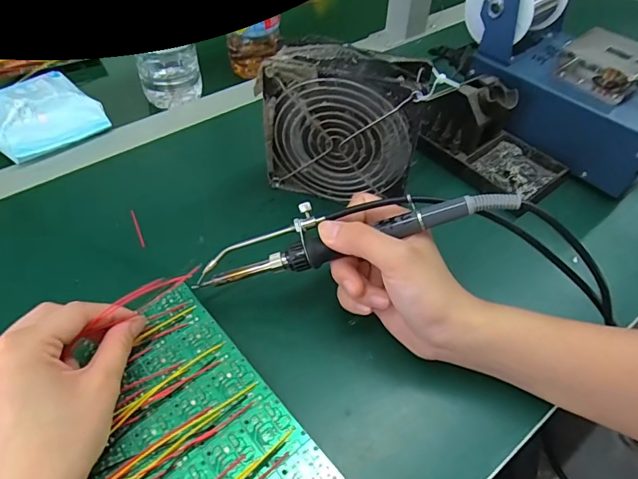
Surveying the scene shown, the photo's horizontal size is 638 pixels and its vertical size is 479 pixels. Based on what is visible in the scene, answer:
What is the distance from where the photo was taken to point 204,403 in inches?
10.46

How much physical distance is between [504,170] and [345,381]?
25.9cm

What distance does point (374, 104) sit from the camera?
12.42 inches

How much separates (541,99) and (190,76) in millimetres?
359

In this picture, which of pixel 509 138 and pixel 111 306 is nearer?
pixel 111 306

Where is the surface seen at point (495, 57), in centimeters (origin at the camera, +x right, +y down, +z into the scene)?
(16.7, -17.2, 42.1)

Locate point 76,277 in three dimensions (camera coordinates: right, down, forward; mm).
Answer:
(-183, 28, 337)

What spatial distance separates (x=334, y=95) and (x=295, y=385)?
201mm

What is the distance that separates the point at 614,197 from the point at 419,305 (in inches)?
10.40

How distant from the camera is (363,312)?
0.293 meters

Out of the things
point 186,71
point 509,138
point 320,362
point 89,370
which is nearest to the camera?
point 89,370

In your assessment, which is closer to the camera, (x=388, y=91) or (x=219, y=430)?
(x=219, y=430)

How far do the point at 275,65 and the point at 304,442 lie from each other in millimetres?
246

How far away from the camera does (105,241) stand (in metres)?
0.365

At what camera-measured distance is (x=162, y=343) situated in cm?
28.9

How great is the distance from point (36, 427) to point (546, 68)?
47.3cm

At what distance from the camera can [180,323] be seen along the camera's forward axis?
0.298 meters

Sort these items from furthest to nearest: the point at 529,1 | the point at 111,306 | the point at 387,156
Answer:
the point at 529,1 > the point at 387,156 > the point at 111,306

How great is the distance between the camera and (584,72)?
17.02 inches

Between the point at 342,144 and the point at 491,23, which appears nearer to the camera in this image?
the point at 342,144

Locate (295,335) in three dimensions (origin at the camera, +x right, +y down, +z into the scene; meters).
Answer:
(-0.017, 0.067, 0.311)

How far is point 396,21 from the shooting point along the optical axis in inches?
22.95

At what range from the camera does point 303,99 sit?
326 mm
